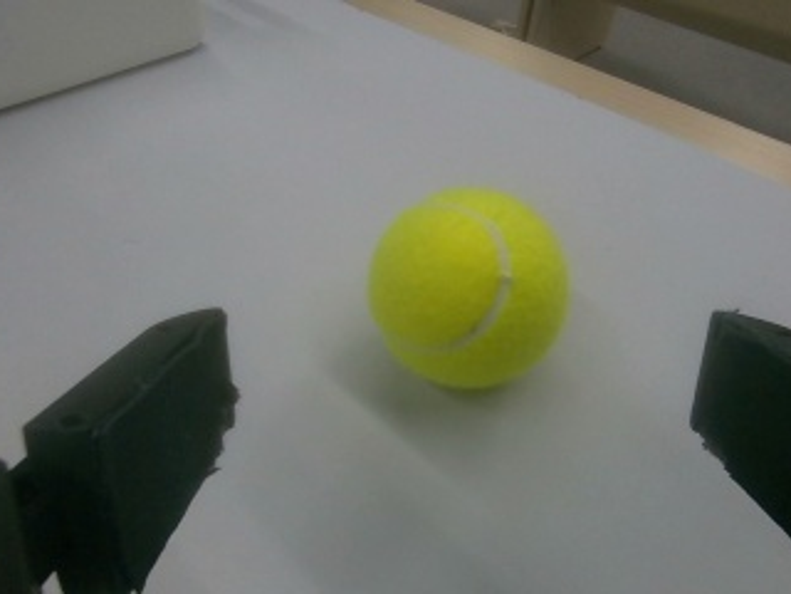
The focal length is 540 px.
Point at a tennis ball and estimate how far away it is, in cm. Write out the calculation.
Location: (468, 283)
Opposite edges: (369, 288), (567, 288)
Apparent size = 567 - 369 = 198 px
Real size: about 6.2 cm
Distance from the camera = focal length * real size / apparent size = 540 * 6.2 / 198 = 16.9 cm
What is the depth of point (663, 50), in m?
2.045
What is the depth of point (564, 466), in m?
0.181
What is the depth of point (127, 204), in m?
0.255
